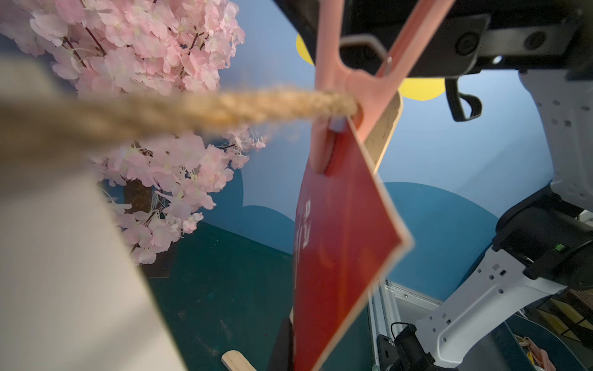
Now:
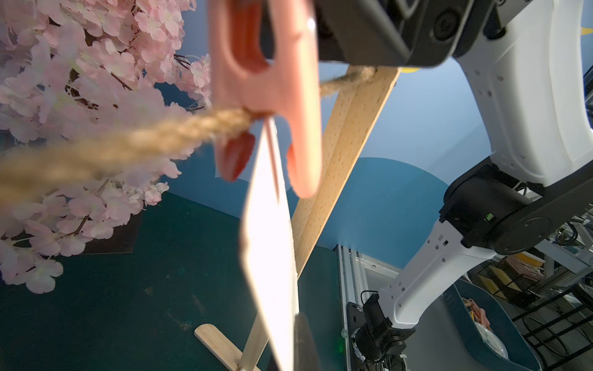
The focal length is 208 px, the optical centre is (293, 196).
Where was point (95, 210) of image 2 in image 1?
[143, 238]
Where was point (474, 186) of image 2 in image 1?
moved
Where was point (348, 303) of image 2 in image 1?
[379, 336]
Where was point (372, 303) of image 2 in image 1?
[406, 337]
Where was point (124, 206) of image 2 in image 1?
[166, 234]
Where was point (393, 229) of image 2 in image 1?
[424, 255]
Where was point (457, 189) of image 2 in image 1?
moved
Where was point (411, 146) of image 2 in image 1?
[435, 168]
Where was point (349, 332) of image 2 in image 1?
[381, 369]
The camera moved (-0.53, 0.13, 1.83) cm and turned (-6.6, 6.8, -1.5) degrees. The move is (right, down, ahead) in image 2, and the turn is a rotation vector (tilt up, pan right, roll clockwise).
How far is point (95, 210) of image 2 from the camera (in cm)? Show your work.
In image 1: (143, 238)
Lens distortion: small
With the camera's turn undone = (143, 238) rotated by (6.6, -6.8, 1.5) degrees = (104, 212)
Disparity in x = 104 - 95 = 9 px, too small to triangulate
Depth by eye ~ 24.6 cm
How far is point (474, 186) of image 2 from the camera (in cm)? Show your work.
In image 1: it moved, so can't triangulate
Depth by eye ~ 28.4 cm
